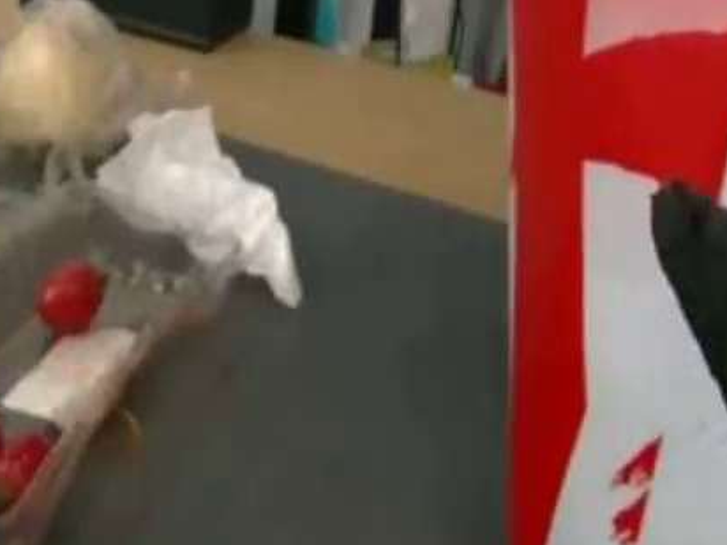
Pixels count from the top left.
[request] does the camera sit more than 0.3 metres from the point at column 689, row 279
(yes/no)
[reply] no
